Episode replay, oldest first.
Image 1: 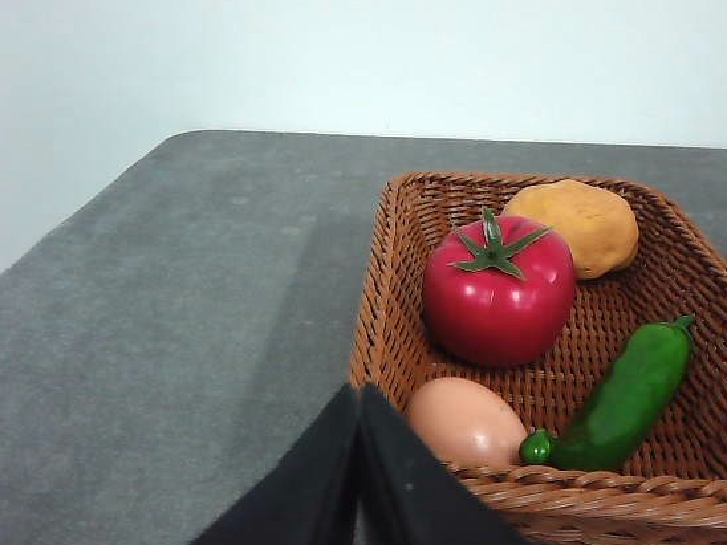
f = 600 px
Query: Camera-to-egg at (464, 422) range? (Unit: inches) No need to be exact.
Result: The depth is 10 in.
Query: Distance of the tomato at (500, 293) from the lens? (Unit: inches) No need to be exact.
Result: Approximately 12 in.
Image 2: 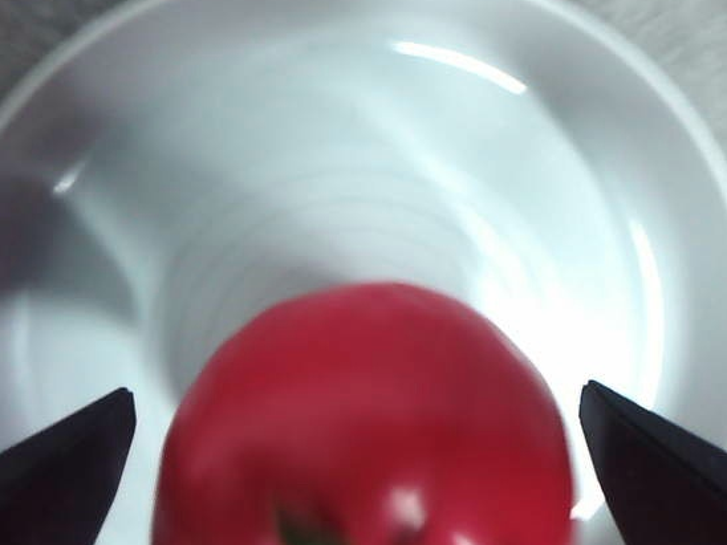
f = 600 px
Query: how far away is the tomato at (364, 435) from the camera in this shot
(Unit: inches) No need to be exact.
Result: Around 4 in.
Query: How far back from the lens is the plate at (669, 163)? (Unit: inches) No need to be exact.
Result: Roughly 5 in.
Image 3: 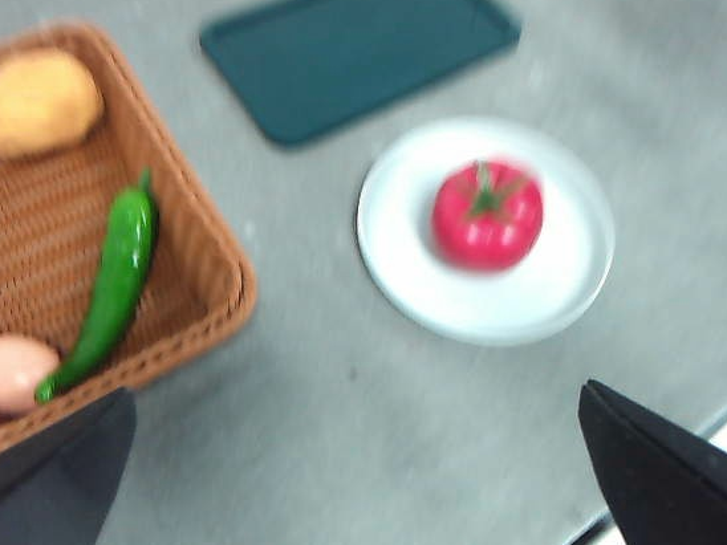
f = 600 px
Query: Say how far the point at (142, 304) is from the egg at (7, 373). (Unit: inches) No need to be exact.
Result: 4 in or so.
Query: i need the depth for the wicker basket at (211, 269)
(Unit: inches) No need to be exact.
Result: 15 in or so.
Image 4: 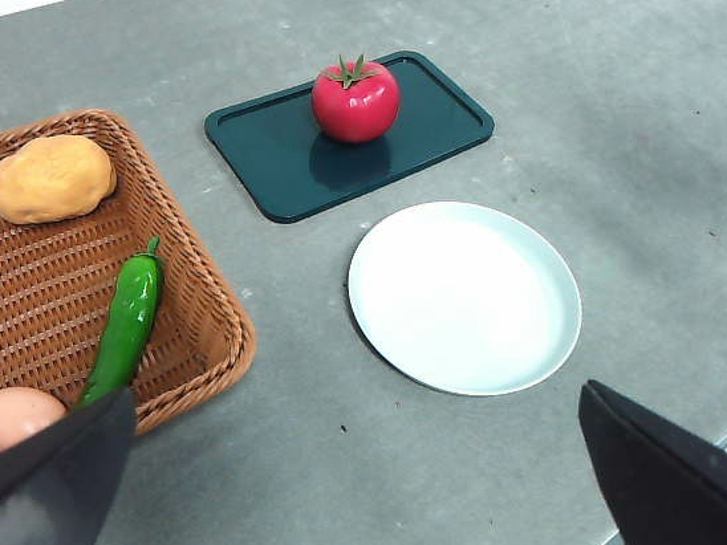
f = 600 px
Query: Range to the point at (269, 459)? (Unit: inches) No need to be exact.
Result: I'd say 16 in.
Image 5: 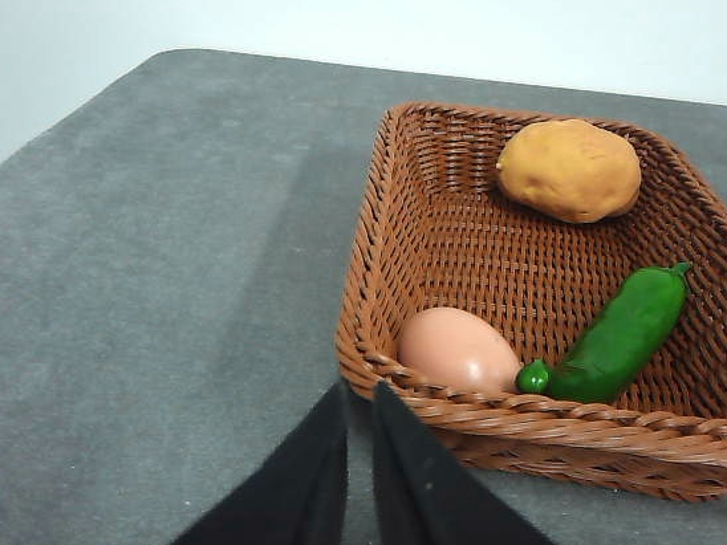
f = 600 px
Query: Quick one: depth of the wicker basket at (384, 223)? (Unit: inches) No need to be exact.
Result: 12 in, roughly.
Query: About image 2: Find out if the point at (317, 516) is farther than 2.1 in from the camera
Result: yes
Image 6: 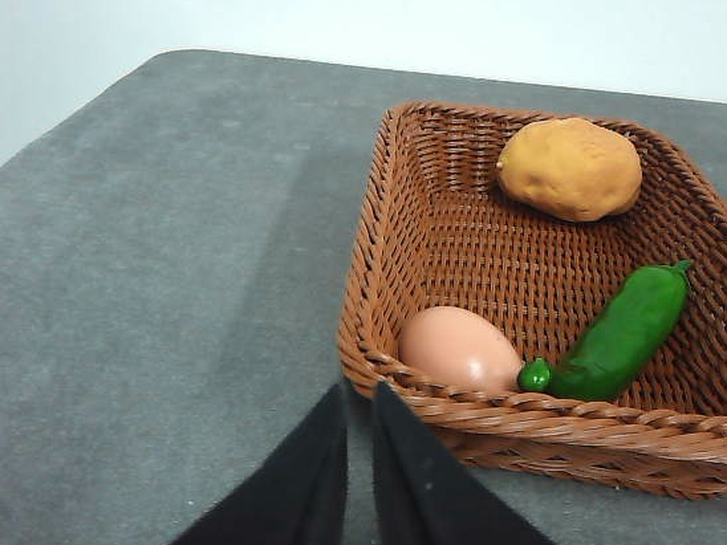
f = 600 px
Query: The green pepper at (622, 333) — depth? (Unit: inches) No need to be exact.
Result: Looks like 11 in.
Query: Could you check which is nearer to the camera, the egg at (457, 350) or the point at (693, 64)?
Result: That would be the egg at (457, 350).
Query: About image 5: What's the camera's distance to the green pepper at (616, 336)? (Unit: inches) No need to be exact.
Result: The depth is 11 in.
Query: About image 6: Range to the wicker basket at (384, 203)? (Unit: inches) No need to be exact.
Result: The camera is 12 in from the wicker basket at (384, 203).
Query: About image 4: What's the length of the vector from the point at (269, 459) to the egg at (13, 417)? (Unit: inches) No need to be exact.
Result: approx 6 in
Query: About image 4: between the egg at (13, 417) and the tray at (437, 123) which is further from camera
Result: My answer is the tray.
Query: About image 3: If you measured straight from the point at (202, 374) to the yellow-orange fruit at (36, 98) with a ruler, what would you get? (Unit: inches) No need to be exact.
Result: It comes to 9 in.
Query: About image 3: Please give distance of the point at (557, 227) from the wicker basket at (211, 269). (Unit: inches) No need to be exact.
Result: Roughly 10 in in a straight line.
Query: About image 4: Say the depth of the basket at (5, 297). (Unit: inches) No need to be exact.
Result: It's 18 in away.
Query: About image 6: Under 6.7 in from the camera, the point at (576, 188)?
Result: no
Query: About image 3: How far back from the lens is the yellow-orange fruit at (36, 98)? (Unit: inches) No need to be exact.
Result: Around 16 in.
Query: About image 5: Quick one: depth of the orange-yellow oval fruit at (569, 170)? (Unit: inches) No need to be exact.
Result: It's about 14 in away.
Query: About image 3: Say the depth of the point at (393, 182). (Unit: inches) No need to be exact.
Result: It's roughly 19 in from the lens.
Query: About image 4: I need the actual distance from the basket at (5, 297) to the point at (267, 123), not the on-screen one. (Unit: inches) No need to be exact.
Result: Somewhere around 11 in.
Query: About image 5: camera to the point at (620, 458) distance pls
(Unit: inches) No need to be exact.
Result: 9 in from the camera.
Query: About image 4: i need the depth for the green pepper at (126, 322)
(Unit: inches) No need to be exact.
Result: Around 16 in.
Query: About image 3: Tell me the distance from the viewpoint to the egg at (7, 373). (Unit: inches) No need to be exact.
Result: Around 14 in.
